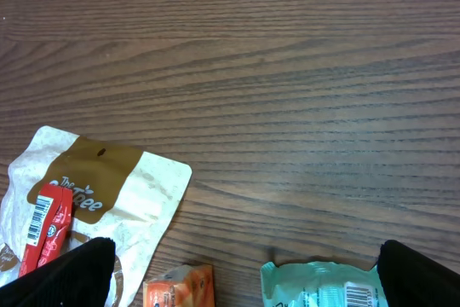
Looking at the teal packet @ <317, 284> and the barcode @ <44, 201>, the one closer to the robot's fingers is the teal packet.
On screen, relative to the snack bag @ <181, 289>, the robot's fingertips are higher.
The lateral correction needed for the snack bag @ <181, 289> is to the left.
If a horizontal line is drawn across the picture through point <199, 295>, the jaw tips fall above it.
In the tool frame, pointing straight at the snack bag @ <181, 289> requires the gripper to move down.
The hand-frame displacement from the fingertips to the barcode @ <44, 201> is 144 mm left, 41 mm down and 89 mm forward.
